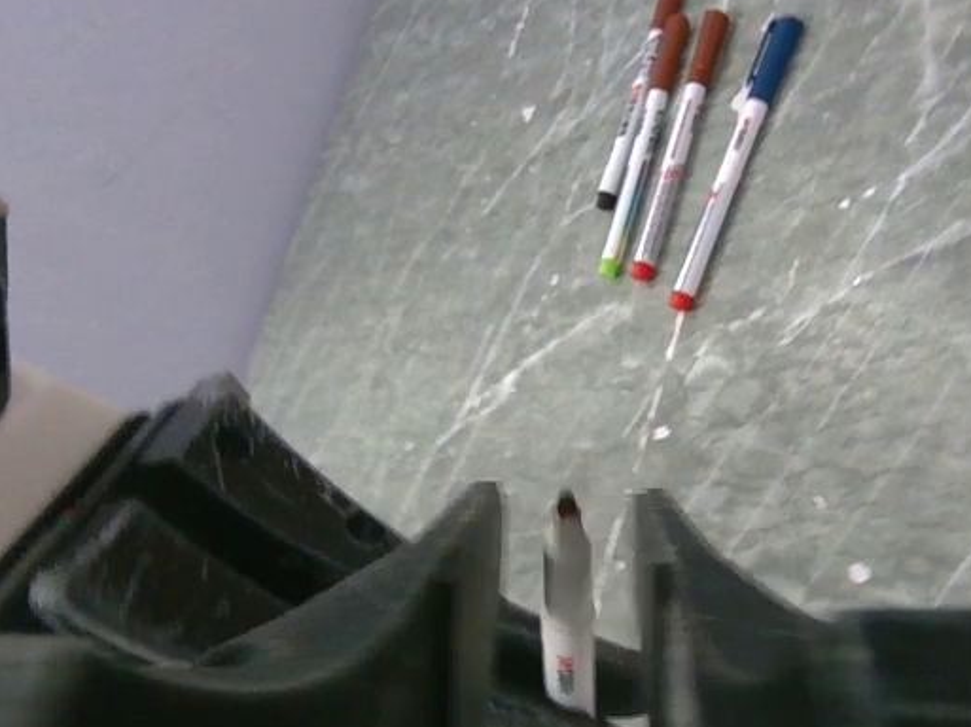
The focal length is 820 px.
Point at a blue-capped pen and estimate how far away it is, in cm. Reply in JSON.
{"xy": [778, 46], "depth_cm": 36.5}
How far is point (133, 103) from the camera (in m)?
0.669
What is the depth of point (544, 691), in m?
0.168
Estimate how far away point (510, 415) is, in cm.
44.4
